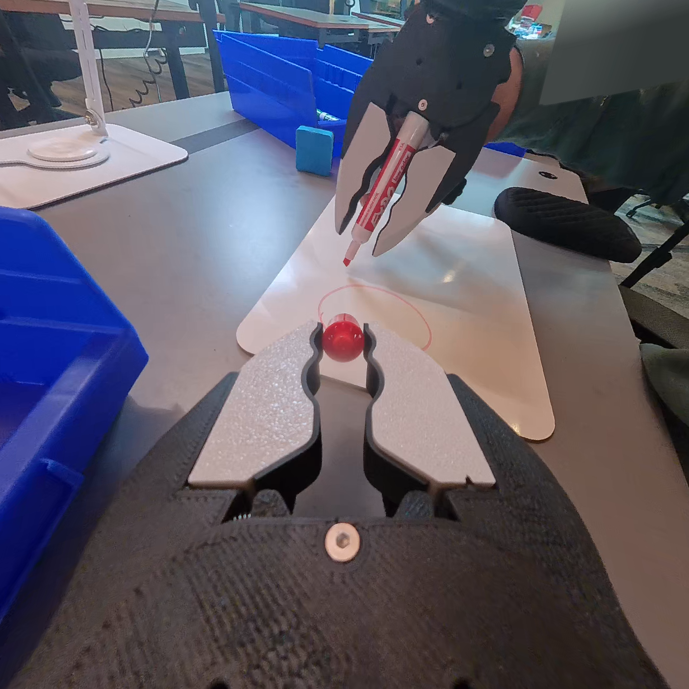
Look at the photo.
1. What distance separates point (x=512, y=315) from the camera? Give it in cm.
Approx. 27 centimeters
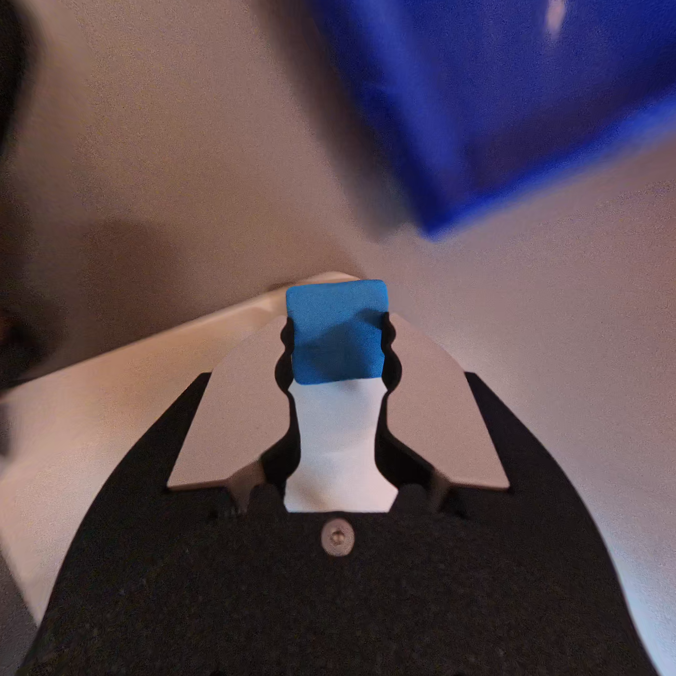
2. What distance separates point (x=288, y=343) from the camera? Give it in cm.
Approx. 12 centimeters
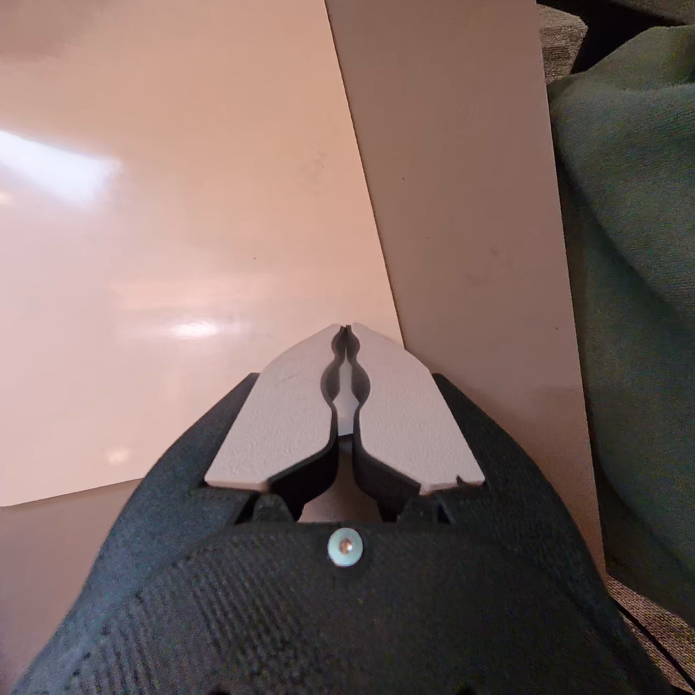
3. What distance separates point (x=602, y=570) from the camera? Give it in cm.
Approx. 13 centimeters
